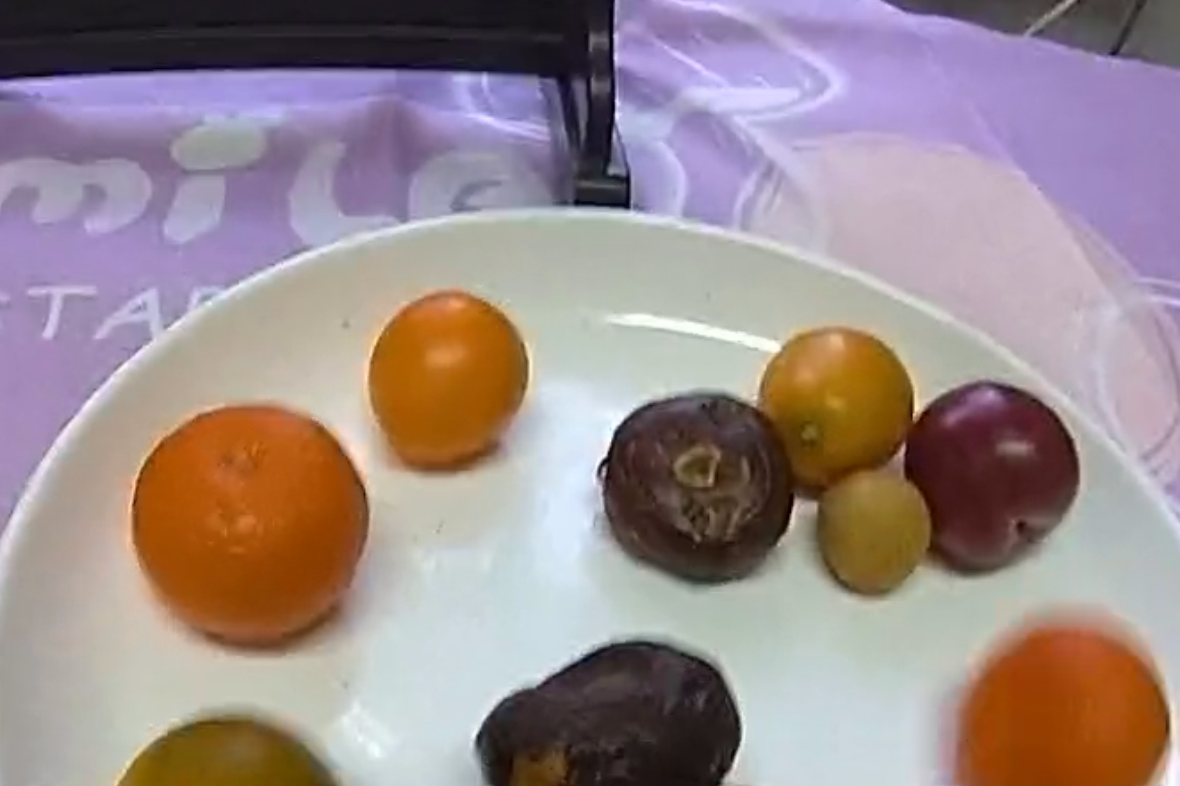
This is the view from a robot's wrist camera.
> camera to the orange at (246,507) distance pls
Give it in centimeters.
19.6
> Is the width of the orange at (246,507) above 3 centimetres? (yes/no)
Yes
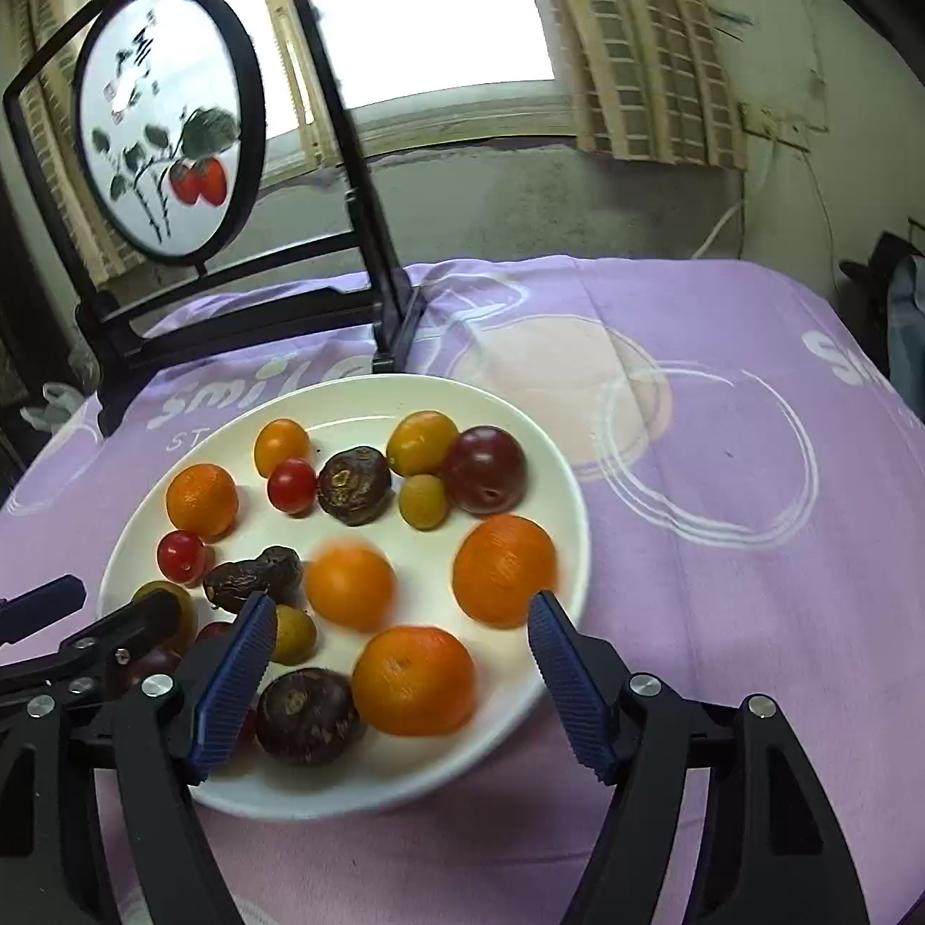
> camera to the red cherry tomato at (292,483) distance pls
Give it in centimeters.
23.5
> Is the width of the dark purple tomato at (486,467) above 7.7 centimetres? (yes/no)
No
